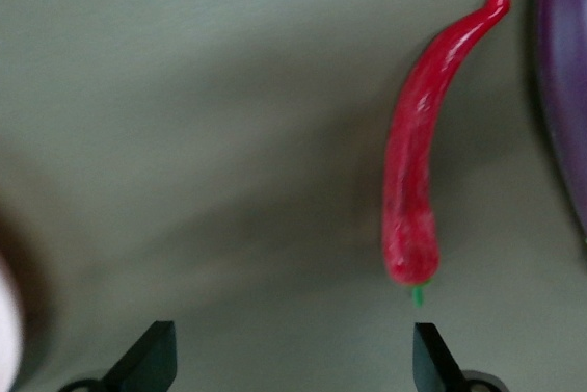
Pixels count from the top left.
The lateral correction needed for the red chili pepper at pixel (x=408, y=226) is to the right.
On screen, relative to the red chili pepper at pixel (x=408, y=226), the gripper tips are lower.
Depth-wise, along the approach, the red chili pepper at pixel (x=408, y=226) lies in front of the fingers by 6.2 cm.
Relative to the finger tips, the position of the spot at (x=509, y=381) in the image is lower.
